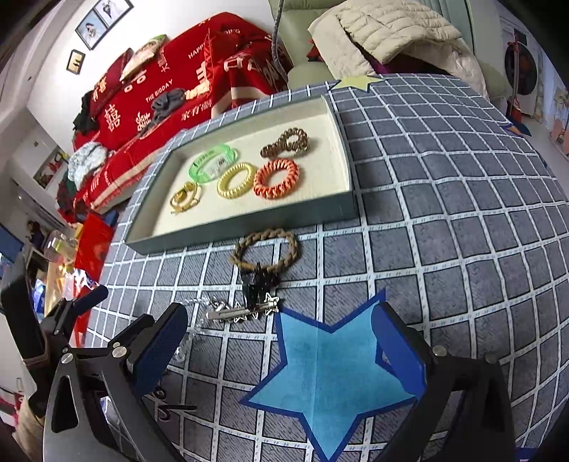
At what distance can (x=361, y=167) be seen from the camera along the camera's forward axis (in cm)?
21.1

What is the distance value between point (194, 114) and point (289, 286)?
1.111m

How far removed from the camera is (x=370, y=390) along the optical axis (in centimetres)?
11.3

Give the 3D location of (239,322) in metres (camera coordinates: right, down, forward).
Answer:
(-0.033, 0.067, 0.175)

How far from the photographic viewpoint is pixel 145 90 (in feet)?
3.934

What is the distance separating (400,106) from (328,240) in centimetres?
25.9

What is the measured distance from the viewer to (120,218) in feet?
1.857

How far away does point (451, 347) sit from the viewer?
10.3 centimetres

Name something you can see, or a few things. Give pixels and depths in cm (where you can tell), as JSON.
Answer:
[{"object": "brown coil tie", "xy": [286, 142]}, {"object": "grey checked cloth", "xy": [462, 213], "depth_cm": 14.4}, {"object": "black clasp", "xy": [255, 286], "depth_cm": 16.9}, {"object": "gold cord tie", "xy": [184, 197]}, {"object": "orange coil tie", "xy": [276, 178]}, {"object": "green bangle", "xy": [213, 164]}]

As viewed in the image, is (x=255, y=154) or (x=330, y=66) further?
(x=330, y=66)

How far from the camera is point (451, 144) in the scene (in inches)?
7.16

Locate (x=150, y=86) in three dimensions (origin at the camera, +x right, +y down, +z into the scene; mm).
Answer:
(-1017, -1245, 1179)

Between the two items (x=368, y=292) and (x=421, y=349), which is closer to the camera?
(x=421, y=349)

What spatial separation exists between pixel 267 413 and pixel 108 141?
8.167 feet

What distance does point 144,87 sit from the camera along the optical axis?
3.888ft

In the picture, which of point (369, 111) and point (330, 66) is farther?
point (330, 66)

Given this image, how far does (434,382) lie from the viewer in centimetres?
4.7

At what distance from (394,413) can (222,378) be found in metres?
0.136
